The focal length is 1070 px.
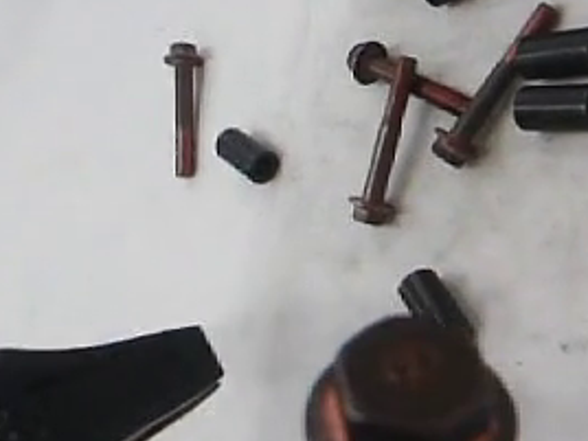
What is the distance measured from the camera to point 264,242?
523mm

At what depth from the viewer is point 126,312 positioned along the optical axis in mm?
598

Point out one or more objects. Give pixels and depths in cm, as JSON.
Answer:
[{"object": "sleeve", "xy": [249, 154], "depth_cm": 52.2}, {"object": "black wedge", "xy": [112, 398], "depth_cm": 37.3}, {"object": "bolt", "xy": [409, 411], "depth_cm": 9.8}]

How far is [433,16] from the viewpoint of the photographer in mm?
471

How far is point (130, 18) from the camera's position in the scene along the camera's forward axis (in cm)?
66.0

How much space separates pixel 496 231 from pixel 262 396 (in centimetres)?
14.7

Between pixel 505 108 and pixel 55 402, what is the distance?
0.204 meters

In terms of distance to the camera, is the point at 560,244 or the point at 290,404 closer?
the point at 560,244

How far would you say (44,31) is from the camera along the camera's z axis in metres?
0.738

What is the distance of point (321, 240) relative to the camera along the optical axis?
1.622 ft

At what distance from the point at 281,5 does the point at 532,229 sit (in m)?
0.209

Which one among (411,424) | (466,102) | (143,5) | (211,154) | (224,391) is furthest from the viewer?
(143,5)

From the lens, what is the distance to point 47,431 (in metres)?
0.361

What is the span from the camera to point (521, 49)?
1.349 feet

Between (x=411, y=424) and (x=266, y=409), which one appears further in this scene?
(x=266, y=409)

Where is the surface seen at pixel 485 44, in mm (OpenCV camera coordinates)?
(80, -73, 444)

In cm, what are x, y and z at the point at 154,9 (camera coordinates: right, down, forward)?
(-8.0, -12.2, 64.3)

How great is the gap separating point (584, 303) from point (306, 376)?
14.7 cm
